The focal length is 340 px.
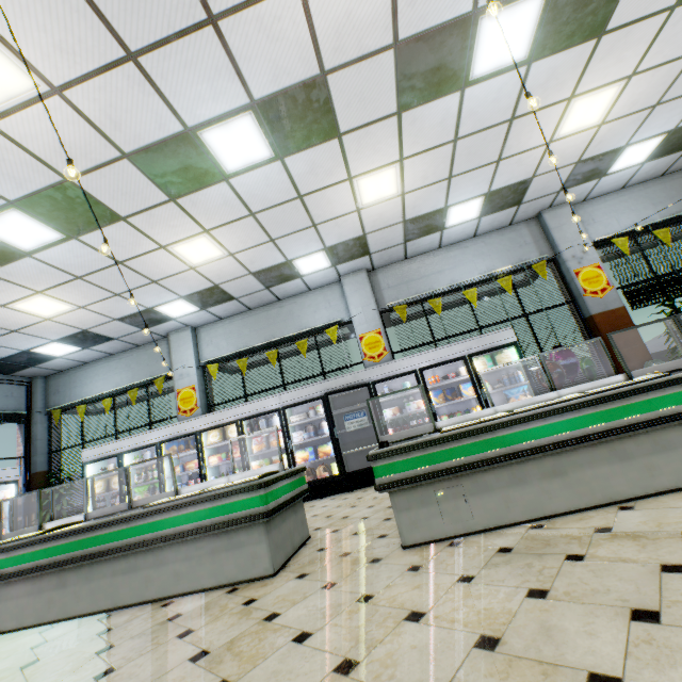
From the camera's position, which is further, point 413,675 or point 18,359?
point 18,359

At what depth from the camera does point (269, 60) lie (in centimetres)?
372

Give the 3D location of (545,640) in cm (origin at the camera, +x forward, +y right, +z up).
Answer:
(136, 81, -120)

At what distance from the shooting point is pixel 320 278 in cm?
877

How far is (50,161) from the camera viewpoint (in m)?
4.18

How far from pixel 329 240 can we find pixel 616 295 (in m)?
6.39

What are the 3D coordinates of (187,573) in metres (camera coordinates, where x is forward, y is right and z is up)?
(3.10, -1.40, -2.12)

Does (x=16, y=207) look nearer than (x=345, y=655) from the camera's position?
No

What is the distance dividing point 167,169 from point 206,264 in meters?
2.46

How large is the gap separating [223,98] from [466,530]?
16.8ft

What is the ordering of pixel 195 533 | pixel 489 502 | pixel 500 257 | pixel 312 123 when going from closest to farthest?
pixel 489 502, pixel 195 533, pixel 312 123, pixel 500 257

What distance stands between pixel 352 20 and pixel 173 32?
1.80 m

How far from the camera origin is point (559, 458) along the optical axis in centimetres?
272

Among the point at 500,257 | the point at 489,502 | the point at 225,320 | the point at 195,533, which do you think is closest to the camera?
the point at 489,502

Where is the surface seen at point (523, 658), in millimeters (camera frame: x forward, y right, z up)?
(1300, 697, -1208)

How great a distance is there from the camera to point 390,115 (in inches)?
187

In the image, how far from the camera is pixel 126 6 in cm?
304

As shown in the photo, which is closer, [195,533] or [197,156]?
[195,533]

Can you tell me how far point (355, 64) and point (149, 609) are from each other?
593cm

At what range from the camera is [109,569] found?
3.26m

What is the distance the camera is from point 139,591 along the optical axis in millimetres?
3150

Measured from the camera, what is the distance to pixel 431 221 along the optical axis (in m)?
7.51

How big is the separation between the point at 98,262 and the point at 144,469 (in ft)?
16.0
